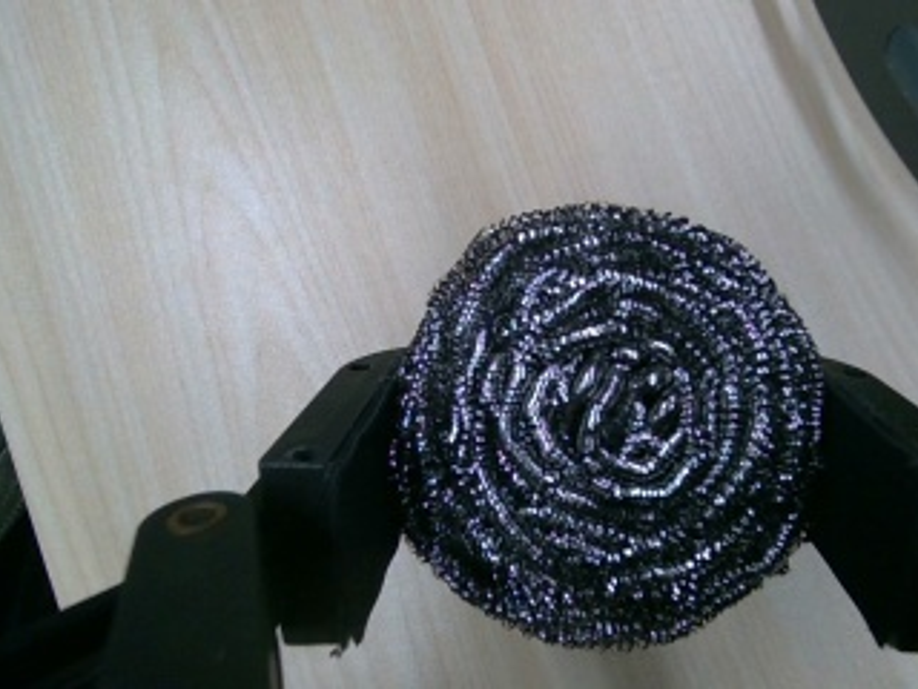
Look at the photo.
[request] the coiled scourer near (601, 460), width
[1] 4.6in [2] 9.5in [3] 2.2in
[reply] [3]
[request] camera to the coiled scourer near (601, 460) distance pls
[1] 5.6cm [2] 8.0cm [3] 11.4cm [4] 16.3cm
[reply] [2]
